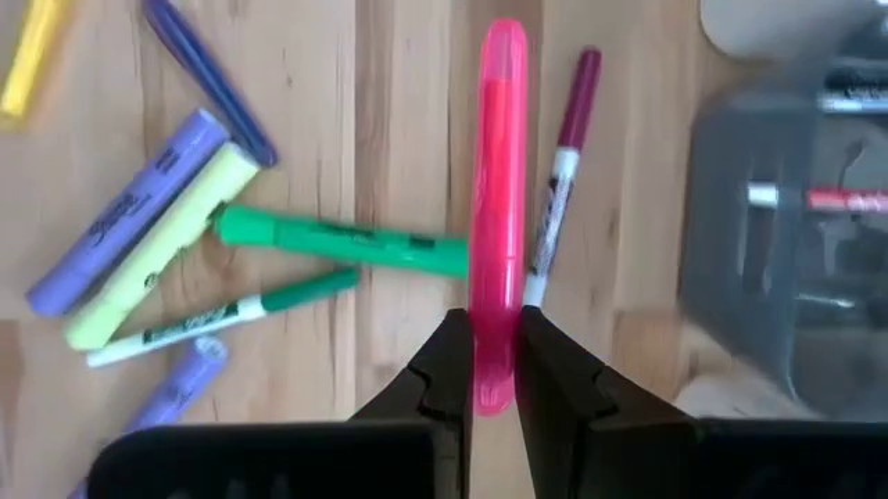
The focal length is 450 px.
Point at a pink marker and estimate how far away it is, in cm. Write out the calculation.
Location: (497, 203)
Endpoints: (474, 216), (524, 218)
Size in the image = sqrt((524 - 474)**2 + (218 - 216)**2) = 50 px
Physical size ~ 1.1 cm
Depth = focal length * physical size / size in the image = 450 * 1.1 / 50 = 9.9 cm
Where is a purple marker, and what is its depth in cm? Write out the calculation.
Location: (136, 207)
Endpoints: (38, 314), (217, 120)
Size in the image = sqrt((217 - 38)**2 + (314 - 120)**2) = 264 px
Physical size ~ 12.1 cm
Depth = focal length * physical size / size in the image = 450 * 12.1 / 264 = 20.6 cm
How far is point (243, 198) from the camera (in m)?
0.218
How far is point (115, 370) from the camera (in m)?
0.225
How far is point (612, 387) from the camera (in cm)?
6.7
